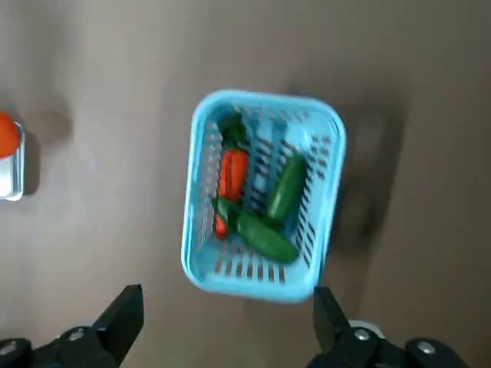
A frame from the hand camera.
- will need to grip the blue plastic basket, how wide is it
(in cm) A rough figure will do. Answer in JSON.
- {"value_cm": 20}
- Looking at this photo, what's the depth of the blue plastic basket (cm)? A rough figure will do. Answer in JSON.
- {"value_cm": 53}
